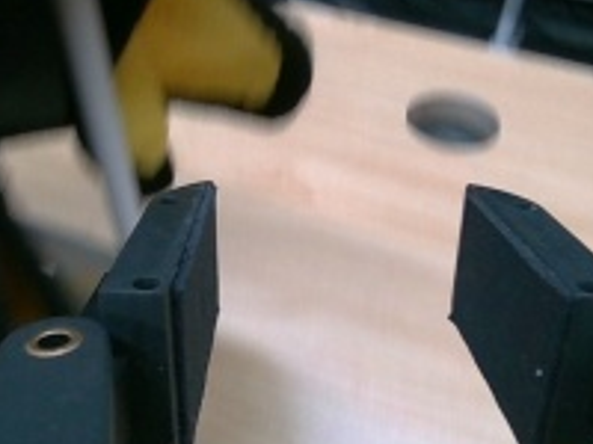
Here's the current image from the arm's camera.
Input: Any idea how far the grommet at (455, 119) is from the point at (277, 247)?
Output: 13.3 centimetres.
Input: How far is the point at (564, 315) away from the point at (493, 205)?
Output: 2.8 centimetres.
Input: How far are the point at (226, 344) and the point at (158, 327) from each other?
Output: 17.1 centimetres.
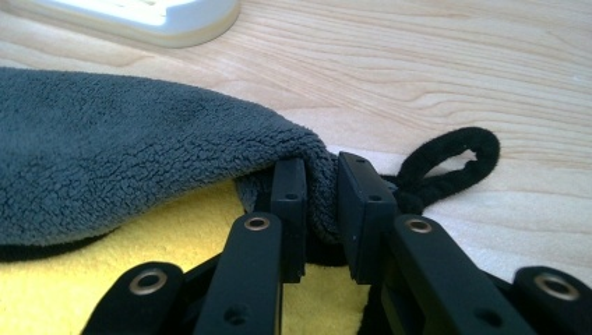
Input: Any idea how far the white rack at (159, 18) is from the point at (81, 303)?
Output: 13.7 centimetres.
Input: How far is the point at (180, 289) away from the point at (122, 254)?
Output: 7.3 centimetres.
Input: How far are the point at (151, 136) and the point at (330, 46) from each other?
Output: 11.1 centimetres.
